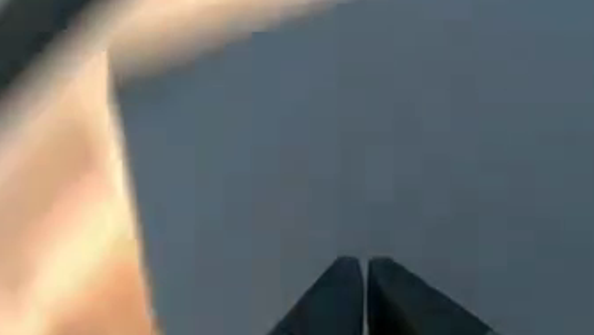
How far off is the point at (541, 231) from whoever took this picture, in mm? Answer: 145 mm
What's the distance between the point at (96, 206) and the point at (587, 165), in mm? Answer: 146 mm
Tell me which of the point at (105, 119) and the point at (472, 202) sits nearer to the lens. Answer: the point at (472, 202)
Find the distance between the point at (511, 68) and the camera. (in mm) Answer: 151 mm
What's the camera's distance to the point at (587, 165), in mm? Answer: 143 mm
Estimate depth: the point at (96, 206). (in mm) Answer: 187 mm
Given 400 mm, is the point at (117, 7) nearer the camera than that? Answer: yep
